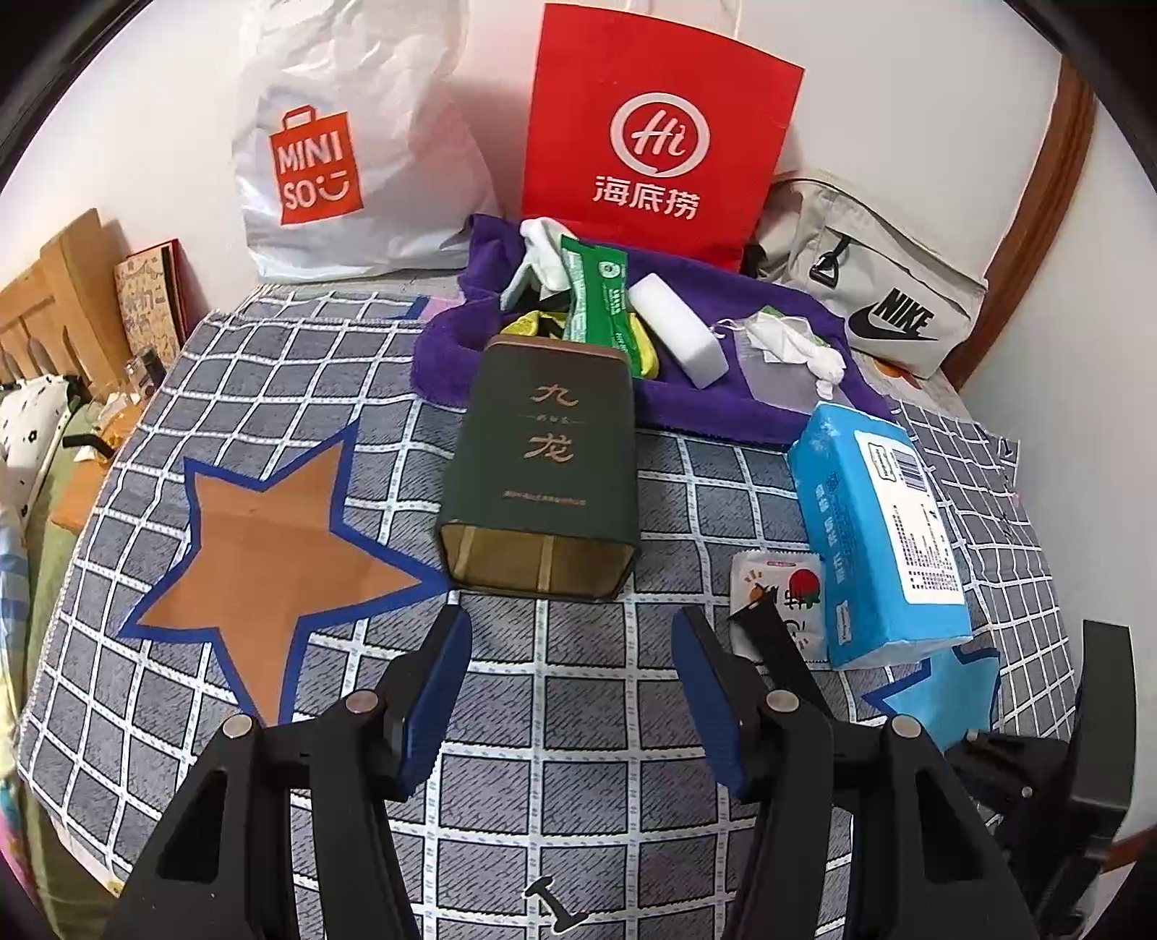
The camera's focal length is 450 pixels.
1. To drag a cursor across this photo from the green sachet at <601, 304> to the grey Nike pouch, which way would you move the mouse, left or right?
right
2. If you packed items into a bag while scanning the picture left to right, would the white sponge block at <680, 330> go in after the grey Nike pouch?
no
